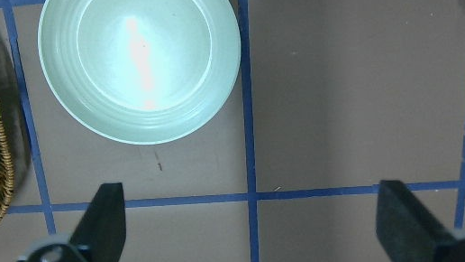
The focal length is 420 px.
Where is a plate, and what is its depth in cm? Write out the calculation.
Position in the image: (139, 41)
Edges: (38, 43), (240, 43)
Span in the image = 240 - 38 = 202 px
Real span ≈ 19.4 cm
Distance from the camera = focal length × real span / span in the image = 420 × 19.4 / 202 = 40.3 cm
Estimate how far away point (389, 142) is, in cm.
46.0
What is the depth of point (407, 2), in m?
0.418
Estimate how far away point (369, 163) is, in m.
0.467
